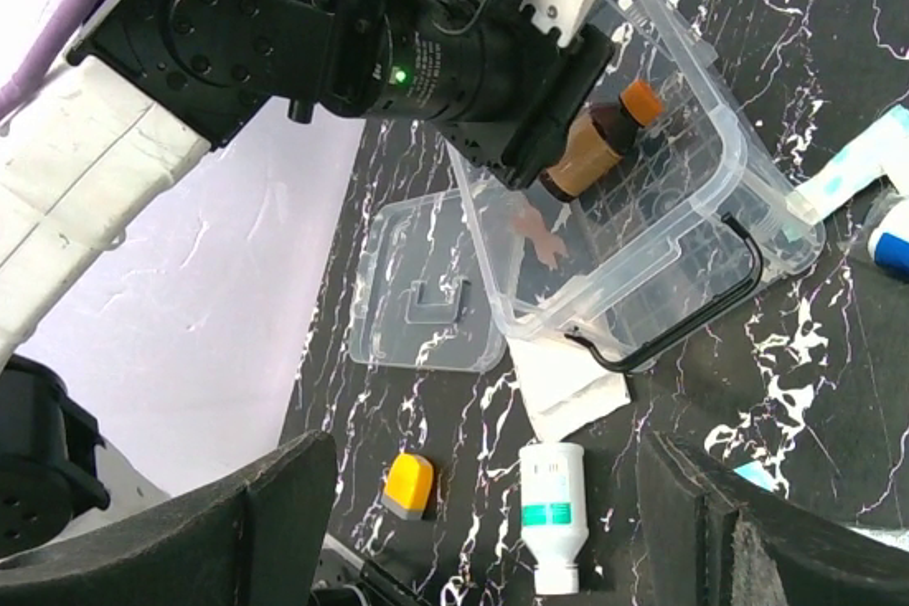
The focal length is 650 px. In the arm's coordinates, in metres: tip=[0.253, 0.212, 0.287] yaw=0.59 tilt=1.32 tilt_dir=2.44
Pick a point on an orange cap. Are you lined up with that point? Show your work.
Orange cap: at (639, 98)
Going straight down, the gripper lands at: (872, 515)
Offset right in the picture ≈ -0.093 m
Offset up in the picture ≈ 0.292 m
Picture right, in the arm's axes = (cos(yaw), sin(yaw)) = (cos(0.59), sin(0.59)) = (0.831, 0.556)
Picture up, in the arm's axes = (-sin(yaw), cos(yaw)) = (-0.556, 0.831)
Move = offset right × picture right + offset up × picture up = -0.093 × (0.831, 0.556) + 0.292 × (-0.556, 0.831) = (-0.240, 0.191) m
Goal = tip + move = (0.253, 0.212) + (-0.240, 0.191) = (0.013, 0.403) m
Distance to move = √((-0.240)² + 0.191²) = 0.307 m
Lined up (within 0.02 m)? 0.307 ≥ 0.02, so no
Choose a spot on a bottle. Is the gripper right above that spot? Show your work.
Bottle: at (602, 139)
Going straight down, the gripper lands at: (872, 515)
Offset right in the picture ≈ -0.124 m
Offset up in the picture ≈ 0.272 m
Picture right, in the arm's axes = (cos(yaw), sin(yaw)) = (cos(0.59), sin(0.59)) = (0.831, 0.556)
Picture up, in the arm's axes = (-sin(yaw), cos(yaw)) = (-0.556, 0.831)
Move = offset right × picture right + offset up × picture up = -0.124 × (0.831, 0.556) + 0.272 × (-0.556, 0.831) = (-0.254, 0.157) m
Goal = tip + move = (0.253, 0.212) + (-0.254, 0.157) = (-0.001, 0.369) m
Distance to move = √((-0.254)² + 0.157²) = 0.299 m
Lined up (within 0.02 m)? 0.299 ≥ 0.02, so no
